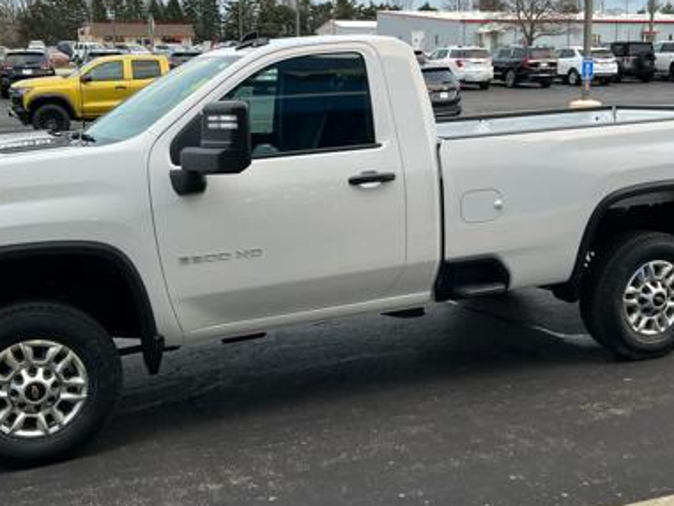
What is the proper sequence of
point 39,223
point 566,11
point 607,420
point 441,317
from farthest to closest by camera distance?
point 566,11 → point 441,317 → point 607,420 → point 39,223

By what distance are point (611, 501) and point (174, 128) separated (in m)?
2.54

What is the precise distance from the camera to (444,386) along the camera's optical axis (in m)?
5.17

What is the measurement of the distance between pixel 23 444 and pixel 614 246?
3.49m

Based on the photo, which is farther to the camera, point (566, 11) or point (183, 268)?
point (566, 11)

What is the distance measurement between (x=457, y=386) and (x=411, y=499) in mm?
1471

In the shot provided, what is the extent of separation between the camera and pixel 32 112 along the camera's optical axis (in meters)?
20.7

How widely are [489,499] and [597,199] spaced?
208 cm

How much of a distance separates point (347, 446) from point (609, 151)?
2289mm

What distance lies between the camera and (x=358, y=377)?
210 inches

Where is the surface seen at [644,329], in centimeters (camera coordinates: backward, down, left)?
(-545, 47, -188)

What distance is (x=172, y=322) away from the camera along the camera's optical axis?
13.9ft

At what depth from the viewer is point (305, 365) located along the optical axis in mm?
5555

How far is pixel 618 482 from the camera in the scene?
3.92 m

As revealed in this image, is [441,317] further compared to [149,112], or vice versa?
[441,317]

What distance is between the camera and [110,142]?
13.8ft

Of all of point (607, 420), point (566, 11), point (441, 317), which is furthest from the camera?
point (566, 11)

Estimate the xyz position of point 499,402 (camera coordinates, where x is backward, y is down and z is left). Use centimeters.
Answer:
(-490, 82, -89)

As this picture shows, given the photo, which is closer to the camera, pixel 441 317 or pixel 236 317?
pixel 236 317

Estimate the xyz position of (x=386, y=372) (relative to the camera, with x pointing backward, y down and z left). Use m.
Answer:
(-5.42, 0.73, -0.30)

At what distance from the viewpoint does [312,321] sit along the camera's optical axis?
460cm

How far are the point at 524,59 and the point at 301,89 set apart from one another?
36.5m

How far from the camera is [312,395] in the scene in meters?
5.06
